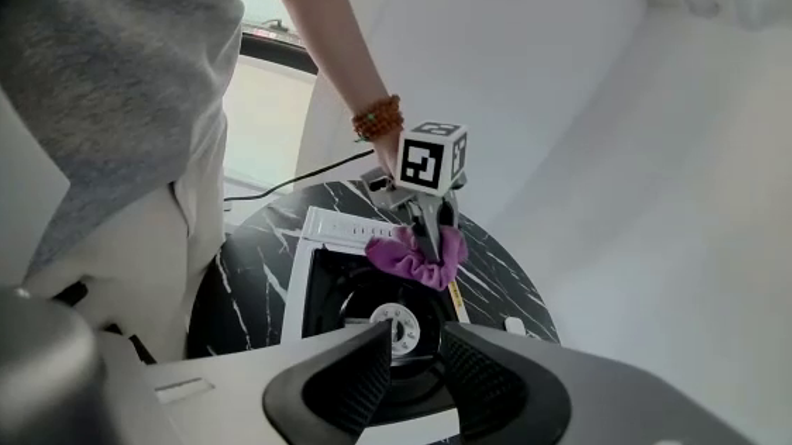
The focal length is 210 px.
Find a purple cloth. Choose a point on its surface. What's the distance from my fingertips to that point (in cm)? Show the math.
Where the fingertips would meet: at (403, 319), depth ~ 10.7 cm
Purple cloth: at (396, 257), depth ~ 30.9 cm
Ahead = object depth - fingertip depth = 30.9 - 10.7 = 20.2 cm
Right of the fingertips ~ -2.2 cm
Down from the fingertips ~ 0.2 cm
Distance = sqrt(ahead**2 + right**2 + down**2) = sqrt(20.2**2 + (-2.2)**2 + 0.2**2) = 20.3 cm
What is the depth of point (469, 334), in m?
0.091
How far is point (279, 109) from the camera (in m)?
0.884
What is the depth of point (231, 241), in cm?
29.4
